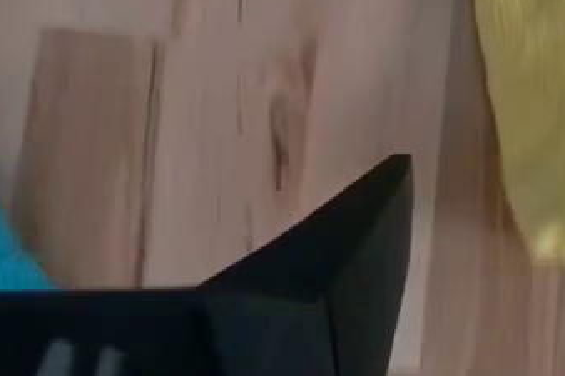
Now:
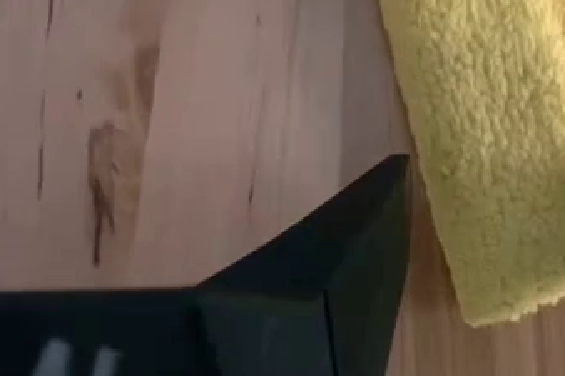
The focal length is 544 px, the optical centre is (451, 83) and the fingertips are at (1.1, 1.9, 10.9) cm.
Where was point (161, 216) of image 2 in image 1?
[320, 162]
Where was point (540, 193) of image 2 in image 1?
out of view
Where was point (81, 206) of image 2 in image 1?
[266, 152]
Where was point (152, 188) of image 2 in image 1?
[314, 143]
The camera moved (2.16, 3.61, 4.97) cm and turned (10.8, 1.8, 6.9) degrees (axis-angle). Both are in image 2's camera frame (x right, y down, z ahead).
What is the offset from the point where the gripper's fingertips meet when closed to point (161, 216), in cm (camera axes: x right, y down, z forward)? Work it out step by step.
In image 1: (320, 162)
Lens distortion: small
Corrected for the turn = (320, 162) rotated by (-10.8, -1.8, -6.9) degrees = (312, 289)
Parallax in x = 312 - 161 = 151 px
Pixels from centre = 312 - 451 = -139 px
Depth = (focal length × move right - pixels from centre × move ahead) / parallax = (544 × 2.16 - (-139) × 4.97) / 151 = (1175.04 - (-690.83)) / 151 = 1865.87 / 151 = 12.4 cm
Right of the camera = (x - centre x) × depth / focal length = (161 - 451) × 12.4 / 544 = -6.6 cm
Down from the camera = (y - centre y) × depth / focal length = (216 - 83) × 12.4 / 544 = 3.0 cm
From the fingertips = (right, down, depth) - fingertips = (-6.6, 3.0, 12.4) - (1.1, 1.9, 10.9) = (-7.7, 1.1, 1.5) cm
If I closed now, would that point be between the fingertips? no
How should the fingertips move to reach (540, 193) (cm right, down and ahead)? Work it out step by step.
In image 1: out of view, so can't triangulate
Depth ≈ 11.8 cm
Right of the camera = (x - centre x) × depth / focal length = (540 - 451) × 11.8 / 544 = 1.9 cm
Down from the camera = (y - centre y) × depth / focal length = (193 - 83) × 11.8 / 544 = 2.4 cm
From the fingertips = (right, down, depth) - fingertips = (1.9, 2.4, 11.8) - (1.1, 1.9, 10.9) = (0.8, 0.5, 0.9) cm
If I closed now, would that point be between the fingertips? maybe
